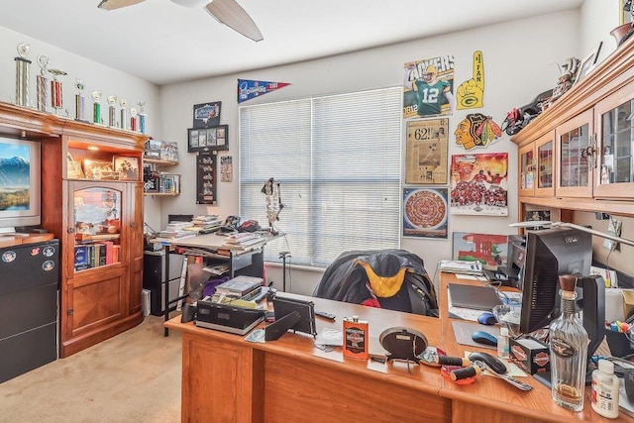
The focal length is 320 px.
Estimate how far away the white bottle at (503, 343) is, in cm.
119.0
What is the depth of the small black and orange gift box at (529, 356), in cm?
107.5
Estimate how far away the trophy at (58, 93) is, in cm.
261.9
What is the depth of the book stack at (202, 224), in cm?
346.1
